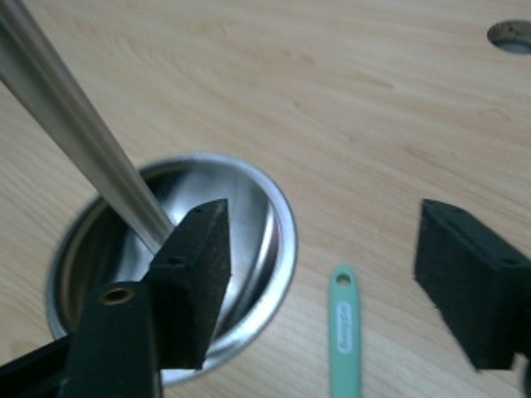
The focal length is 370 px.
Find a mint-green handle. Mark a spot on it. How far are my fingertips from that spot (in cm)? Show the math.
Where the fingertips would meet: pixel (321, 223), depth: about 11.2 cm
Mint-green handle: pixel (344, 301), depth: about 18.4 cm
Forward = object depth - fingertip depth = 18.4 - 11.2 = 7.2 cm
Right of the fingertips: about 1.7 cm
Down from the fingertips: about 4.3 cm
Distance = sqrt(forward^2 + right^2 + down^2) = sqrt(7.2^2 + 1.7^2 + 4.3^2) = 8.6 cm
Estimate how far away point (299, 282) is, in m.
0.196
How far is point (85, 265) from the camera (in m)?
0.217
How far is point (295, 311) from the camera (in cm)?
18.7
